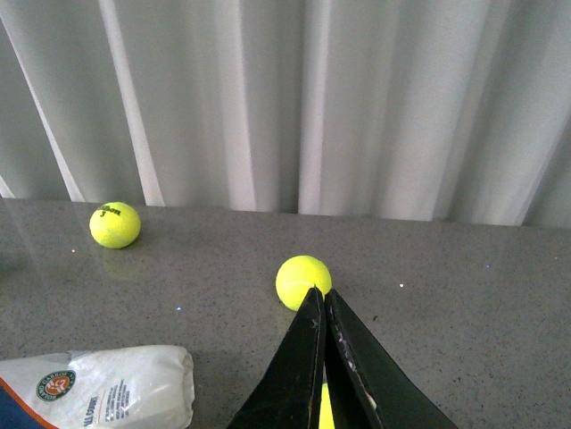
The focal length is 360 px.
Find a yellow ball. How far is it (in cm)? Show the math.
Pixel: (302, 276)
Edges: (277, 293), (325, 266)
Size in the image = √((325 - 277)² + (293 - 266)²) = 55 px
Real size ≈ 6.5 cm
Depth = focal length × real size / size in the image = 360 × 6.5 / 55 = 42.5 cm
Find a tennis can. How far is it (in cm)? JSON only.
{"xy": [99, 387], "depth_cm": 28.4}
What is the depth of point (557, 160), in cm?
56.0
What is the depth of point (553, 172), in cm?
57.6
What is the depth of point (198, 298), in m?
0.459
